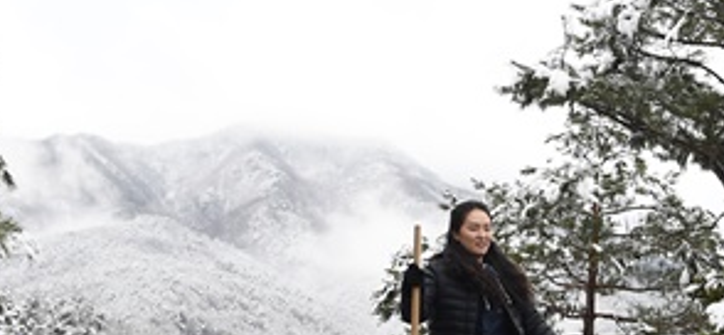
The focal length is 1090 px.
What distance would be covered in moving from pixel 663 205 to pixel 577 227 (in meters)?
1.48

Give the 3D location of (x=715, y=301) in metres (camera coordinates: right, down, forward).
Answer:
(4.27, 1.62, 13.03)

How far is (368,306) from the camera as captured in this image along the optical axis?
67.3ft

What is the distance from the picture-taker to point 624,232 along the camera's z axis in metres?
18.2

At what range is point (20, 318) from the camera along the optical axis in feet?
183

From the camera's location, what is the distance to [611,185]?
58.5ft

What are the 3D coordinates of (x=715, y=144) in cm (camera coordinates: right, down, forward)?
(589, -38, 1811)

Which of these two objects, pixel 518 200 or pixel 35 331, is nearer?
pixel 518 200

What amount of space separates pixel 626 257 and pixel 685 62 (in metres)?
3.38

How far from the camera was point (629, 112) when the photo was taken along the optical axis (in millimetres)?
17893

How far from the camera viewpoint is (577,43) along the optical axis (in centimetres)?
1859

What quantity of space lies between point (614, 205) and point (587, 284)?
1.48 m

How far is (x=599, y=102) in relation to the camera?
17.8 metres

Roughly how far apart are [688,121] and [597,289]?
10.6 feet

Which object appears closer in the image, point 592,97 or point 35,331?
point 592,97

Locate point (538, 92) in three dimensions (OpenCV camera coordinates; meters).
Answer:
(2.82, -1.19, 17.46)

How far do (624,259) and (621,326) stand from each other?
145 cm

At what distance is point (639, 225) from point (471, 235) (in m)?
13.2

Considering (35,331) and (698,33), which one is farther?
(35,331)

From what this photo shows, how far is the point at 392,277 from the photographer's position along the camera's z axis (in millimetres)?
19617

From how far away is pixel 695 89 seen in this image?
17816mm
